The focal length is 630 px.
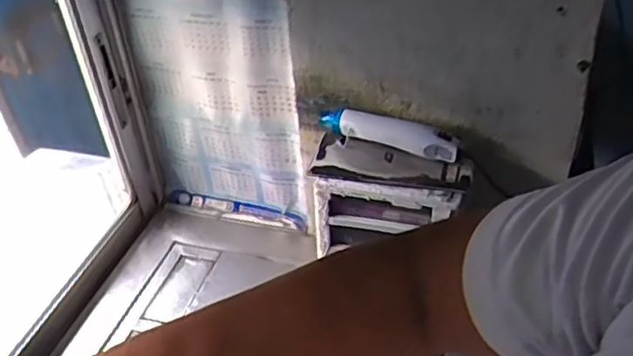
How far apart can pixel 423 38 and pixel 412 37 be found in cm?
1.4

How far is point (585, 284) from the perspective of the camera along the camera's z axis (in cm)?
30.3

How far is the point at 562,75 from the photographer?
0.855 meters

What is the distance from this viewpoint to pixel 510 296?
34.4 cm

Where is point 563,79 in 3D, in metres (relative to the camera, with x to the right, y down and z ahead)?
(0.334, -0.133, 0.858)

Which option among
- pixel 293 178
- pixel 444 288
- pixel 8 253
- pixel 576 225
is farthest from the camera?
pixel 8 253

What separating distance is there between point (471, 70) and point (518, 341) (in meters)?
0.594

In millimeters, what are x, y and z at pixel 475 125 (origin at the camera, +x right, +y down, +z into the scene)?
(236, -78, 939)

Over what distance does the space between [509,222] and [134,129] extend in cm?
91.8

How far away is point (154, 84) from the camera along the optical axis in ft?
3.724

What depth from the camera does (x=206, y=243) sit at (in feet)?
3.911

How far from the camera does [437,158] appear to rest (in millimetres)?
927

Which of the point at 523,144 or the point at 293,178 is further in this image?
the point at 293,178

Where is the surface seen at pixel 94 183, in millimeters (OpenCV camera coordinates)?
(-473, 12, 1351)

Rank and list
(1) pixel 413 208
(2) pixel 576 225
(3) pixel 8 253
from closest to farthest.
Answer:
1. (2) pixel 576 225
2. (1) pixel 413 208
3. (3) pixel 8 253

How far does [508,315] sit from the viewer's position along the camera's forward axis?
0.345 meters

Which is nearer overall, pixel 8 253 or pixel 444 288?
pixel 444 288

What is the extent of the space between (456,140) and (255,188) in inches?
16.96

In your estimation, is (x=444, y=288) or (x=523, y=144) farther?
(x=523, y=144)

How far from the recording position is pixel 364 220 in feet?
3.056

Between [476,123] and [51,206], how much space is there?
36.24 inches

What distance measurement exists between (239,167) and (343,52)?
0.353 m

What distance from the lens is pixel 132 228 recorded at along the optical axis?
1274 millimetres
